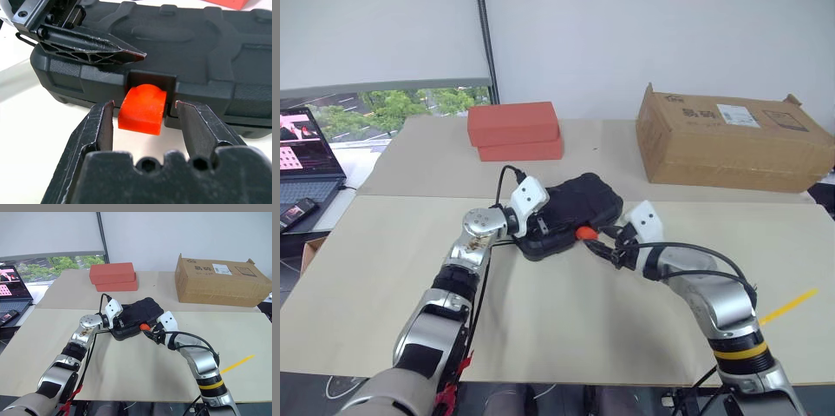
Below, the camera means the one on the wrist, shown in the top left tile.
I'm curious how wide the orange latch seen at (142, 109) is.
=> 3.0 cm
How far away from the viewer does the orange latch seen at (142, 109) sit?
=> 11.5 cm
